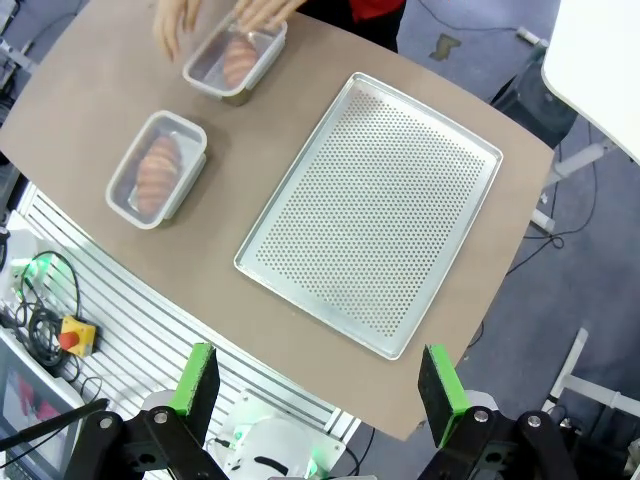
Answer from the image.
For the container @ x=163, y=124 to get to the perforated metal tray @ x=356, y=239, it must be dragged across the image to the right.
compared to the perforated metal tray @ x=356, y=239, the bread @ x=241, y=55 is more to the left in this shot.
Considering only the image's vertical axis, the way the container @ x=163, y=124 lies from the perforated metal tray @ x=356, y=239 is up.
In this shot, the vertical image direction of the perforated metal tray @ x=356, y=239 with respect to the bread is down.
